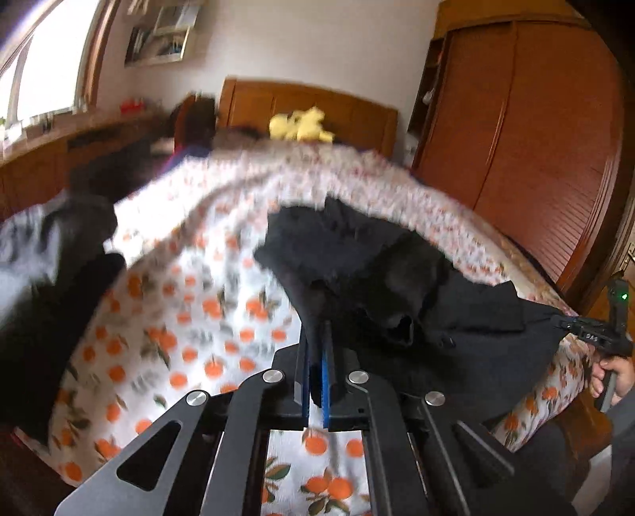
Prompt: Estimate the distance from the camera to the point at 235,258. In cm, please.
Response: 42.7

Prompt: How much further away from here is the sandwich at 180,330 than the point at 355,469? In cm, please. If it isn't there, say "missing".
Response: missing

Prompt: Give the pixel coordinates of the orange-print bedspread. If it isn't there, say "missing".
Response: 186,329

